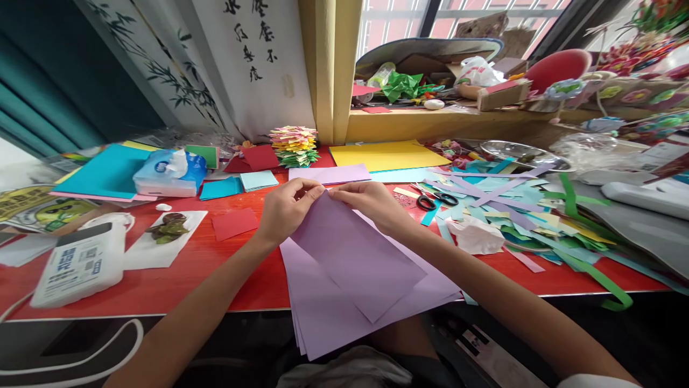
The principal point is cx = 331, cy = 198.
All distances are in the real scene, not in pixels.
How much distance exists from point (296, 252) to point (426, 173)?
40.4cm

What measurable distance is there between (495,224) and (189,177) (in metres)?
0.61

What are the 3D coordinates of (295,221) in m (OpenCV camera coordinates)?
(-0.043, 0.037, 0.203)

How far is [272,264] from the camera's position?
260 mm

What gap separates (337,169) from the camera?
456 mm

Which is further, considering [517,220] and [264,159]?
[264,159]

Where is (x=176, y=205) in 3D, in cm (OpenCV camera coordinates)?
(-34.2, 2.1, 37.5)

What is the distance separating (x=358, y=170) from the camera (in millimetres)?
454

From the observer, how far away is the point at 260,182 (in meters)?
0.42

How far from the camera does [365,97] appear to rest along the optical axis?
576mm

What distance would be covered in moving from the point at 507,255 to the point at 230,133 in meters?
0.77

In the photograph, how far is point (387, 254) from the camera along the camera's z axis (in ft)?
0.79

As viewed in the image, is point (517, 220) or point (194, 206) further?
point (194, 206)

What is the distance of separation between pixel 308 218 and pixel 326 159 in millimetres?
340

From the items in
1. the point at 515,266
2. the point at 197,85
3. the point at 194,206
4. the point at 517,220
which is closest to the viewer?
the point at 515,266

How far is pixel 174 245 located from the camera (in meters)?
0.29

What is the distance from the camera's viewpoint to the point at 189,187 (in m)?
0.37

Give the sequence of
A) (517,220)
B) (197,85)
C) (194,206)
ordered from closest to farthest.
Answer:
(517,220) → (194,206) → (197,85)

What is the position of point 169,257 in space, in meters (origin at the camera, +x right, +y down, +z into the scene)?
(-0.261, 0.126, 0.275)

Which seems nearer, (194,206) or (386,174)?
(194,206)

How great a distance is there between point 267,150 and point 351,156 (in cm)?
24.6

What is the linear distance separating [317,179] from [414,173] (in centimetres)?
25.6

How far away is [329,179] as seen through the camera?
0.42m
